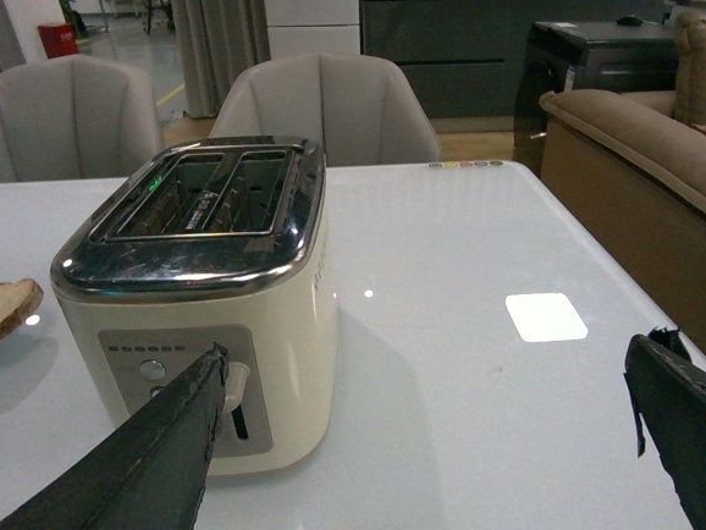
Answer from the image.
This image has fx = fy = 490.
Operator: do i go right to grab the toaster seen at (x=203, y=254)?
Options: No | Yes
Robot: No
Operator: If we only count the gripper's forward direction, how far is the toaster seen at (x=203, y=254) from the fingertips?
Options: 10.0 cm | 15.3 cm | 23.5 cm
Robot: 15.3 cm
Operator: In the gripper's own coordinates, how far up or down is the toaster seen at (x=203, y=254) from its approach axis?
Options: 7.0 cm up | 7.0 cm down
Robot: 7.0 cm down
